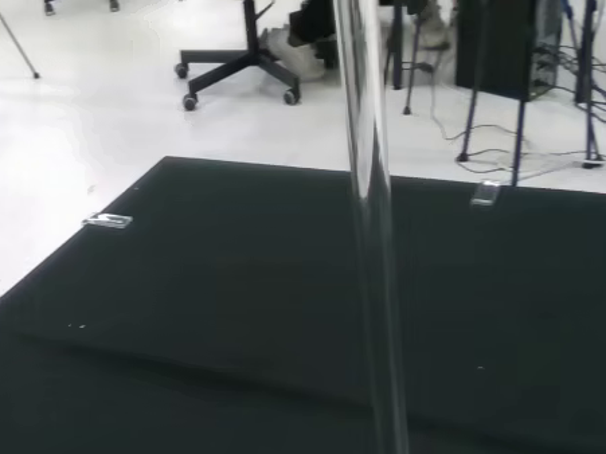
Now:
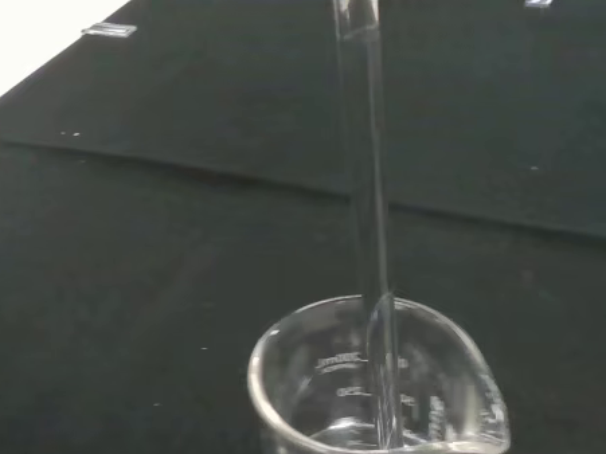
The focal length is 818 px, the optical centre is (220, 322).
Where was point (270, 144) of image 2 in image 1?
[254, 340]
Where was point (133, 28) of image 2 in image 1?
[129, 219]
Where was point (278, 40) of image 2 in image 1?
[258, 236]
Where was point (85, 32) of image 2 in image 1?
[87, 222]
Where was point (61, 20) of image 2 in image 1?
[50, 156]
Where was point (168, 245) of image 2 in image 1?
[167, 441]
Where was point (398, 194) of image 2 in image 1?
[366, 393]
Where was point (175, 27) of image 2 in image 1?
[167, 220]
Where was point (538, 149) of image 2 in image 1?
[484, 351]
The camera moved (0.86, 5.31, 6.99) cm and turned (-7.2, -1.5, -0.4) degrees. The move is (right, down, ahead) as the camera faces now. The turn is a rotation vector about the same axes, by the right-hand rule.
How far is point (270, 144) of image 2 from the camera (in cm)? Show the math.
In image 1: (254, 340)
Lens distortion: small
Corrected for the turn = (254, 340) rotated by (7.2, 1.5, 0.4) degrees = (276, 237)
Shift in y = 237 - 144 = 93 px
Pixels from centre = 237 - 322 = -85 px
Depth = (focal length * move down - pixels from centre * move ahead) / shift = (818 * 5.31 - (-85) * 6.99) / 93 = (4343.58 - (-594.15)) / 93 = 4937.73 / 93 = 53.1 cm
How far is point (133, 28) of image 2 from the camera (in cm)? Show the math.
In image 1: (129, 219)
Lens distortion: small
Corrected for the turn = (129, 219) rotated by (7.2, 1.5, 0.4) degrees = (150, 112)
Shift in y = 112 - 28 = 84 px
Pixels from centre = 112 - 322 = -210 px
Depth = (focal length * move down - pixels from centre * move ahead) / shift = (818 * 5.31 - (-210) * 6.99) / 84 = (4343.58 - (-1467.9)) / 84 = 5811.48 / 84 = 69.2 cm
